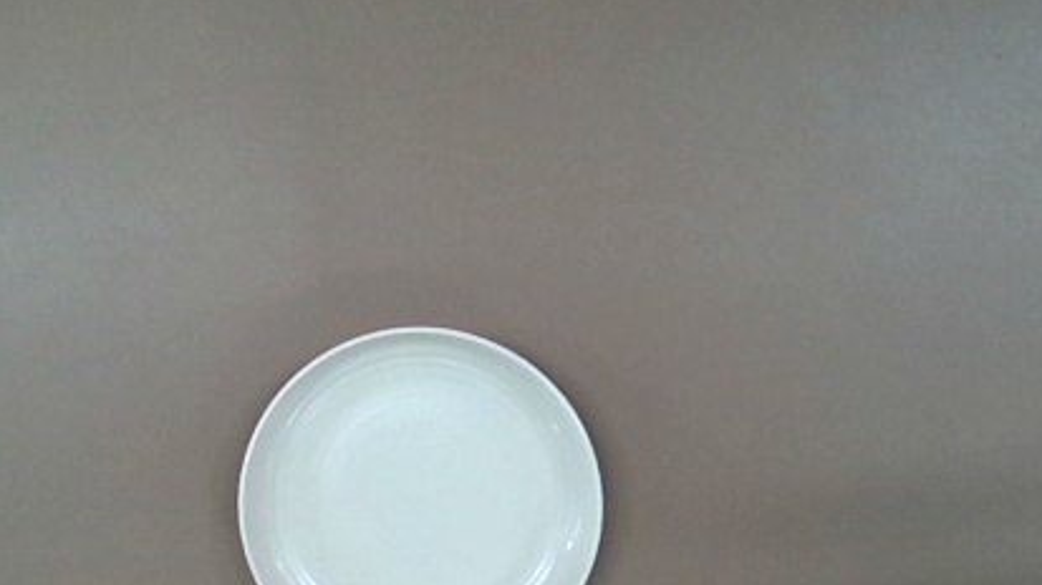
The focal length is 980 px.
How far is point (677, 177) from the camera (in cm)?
52.8
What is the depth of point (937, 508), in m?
0.543
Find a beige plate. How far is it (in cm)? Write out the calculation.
Position in the image: (417, 503)
Edge pixels: (238, 508), (604, 508)
Size in the image = 604 − 238 = 366 px
Real size ≈ 20.0 cm
Distance = focal length × real size ÷ size in the image = 980 × 20.0 ÷ 366 = 53.6 cm
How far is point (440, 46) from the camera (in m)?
0.525
